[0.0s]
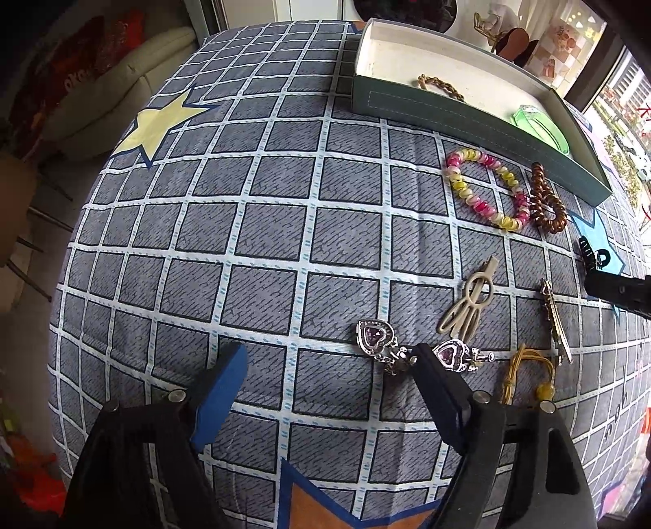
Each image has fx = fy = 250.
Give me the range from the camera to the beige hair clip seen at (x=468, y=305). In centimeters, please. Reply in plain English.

The beige hair clip seen at (x=468, y=305) sits 12.1 centimeters from the camera.

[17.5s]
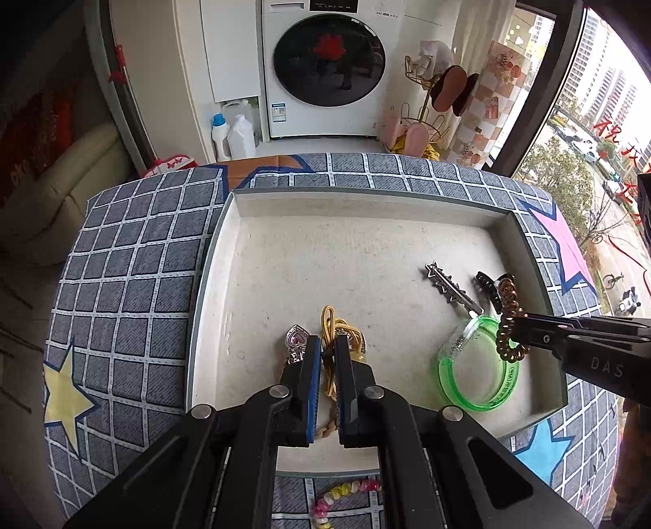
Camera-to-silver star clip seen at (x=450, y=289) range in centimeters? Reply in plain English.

Relative to the camera, the silver star clip seen at (x=450, y=289) sits at a depth of 19.2 centimeters.

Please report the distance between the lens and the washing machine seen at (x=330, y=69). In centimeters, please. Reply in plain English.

The washing machine seen at (x=330, y=69) appears at a camera distance of 82.7 centimeters.

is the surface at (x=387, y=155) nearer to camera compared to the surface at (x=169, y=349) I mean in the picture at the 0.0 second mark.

no

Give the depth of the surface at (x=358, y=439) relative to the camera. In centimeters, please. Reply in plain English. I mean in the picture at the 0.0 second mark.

From the lens, the surface at (x=358, y=439) is about 10.5 centimeters away.

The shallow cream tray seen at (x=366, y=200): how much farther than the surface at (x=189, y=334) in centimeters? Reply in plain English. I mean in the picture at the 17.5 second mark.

The difference in camera distance, the shallow cream tray seen at (x=366, y=200) minus the surface at (x=189, y=334), is 4.1 centimeters.

